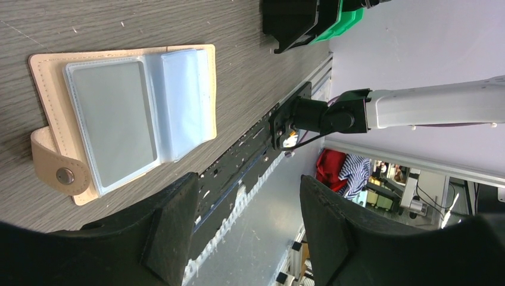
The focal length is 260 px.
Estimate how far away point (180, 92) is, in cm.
22.9
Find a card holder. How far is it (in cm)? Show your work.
Position in the image: (112, 135)
Endpoints: (120, 51), (128, 181)
Size in the image = √((128 − 120)² + (181 − 51)²) = 130 px
Physical size ≈ 10.1 cm
Depth = focal length × physical size / size in the image = 260 × 10.1 / 130 = 20.2 cm
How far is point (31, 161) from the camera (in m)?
0.154
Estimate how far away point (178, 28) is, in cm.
23.0
